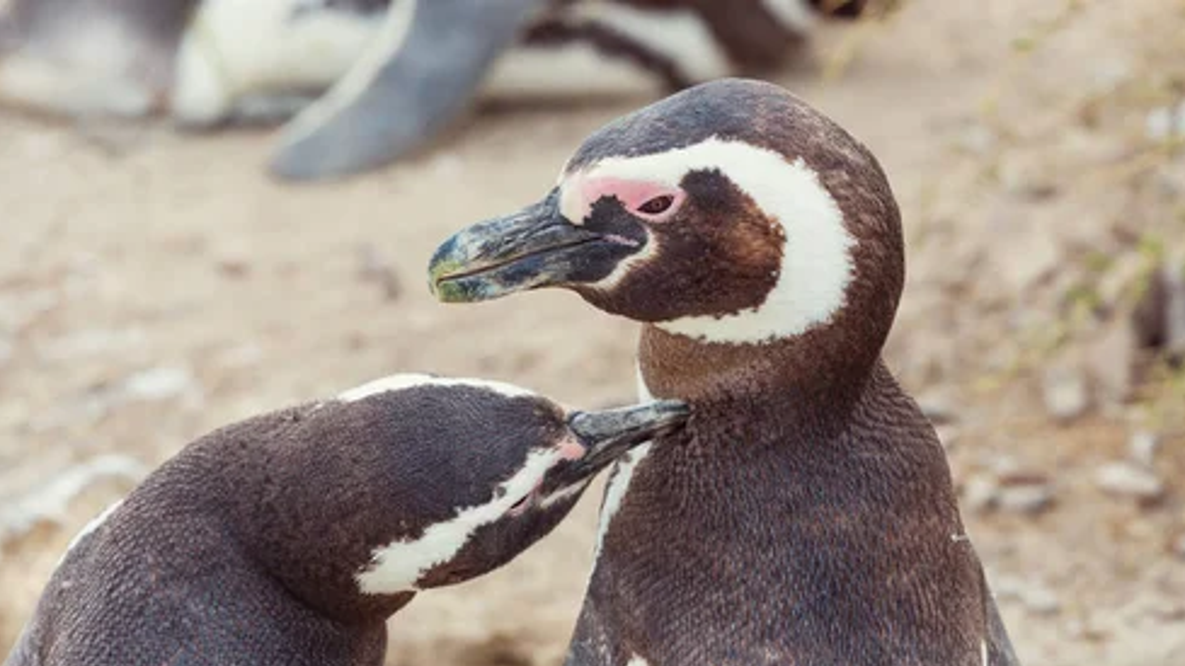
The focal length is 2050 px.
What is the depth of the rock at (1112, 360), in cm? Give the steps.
Endpoints: (1117, 317), (1117, 404)
Actual span ~ 18.1 cm
Apparent span = 404 - 317 = 87 px
Distance = focal length * actual span / apparent span = 2050 * 18.1 / 87 = 426.5 cm
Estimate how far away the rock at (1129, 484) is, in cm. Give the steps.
Endpoints: (1094, 472), (1164, 490)
Actual span ~ 13.9 cm
Apparent span = sqrt((1164 - 1094)**2 + (490 - 472)**2) = 72 px
Distance = focal length * actual span / apparent span = 2050 * 13.9 / 72 = 395.8 cm
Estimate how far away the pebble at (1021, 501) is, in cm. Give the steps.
Endpoints: (995, 501), (1054, 498)
Actual span ~ 11.3 cm
Apparent span = sqrt((1054 - 995)**2 + (501 - 498)**2) = 59 px
Distance = focal length * actual span / apparent span = 2050 * 11.3 / 59 = 392.6 cm
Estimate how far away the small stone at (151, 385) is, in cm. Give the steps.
Endpoints: (119, 390), (191, 376)
Actual span ~ 16.3 cm
Apparent span = sqrt((191 - 119)**2 + (390 - 376)**2) = 73 px
Distance = focal length * actual span / apparent span = 2050 * 16.3 / 73 = 457.7 cm
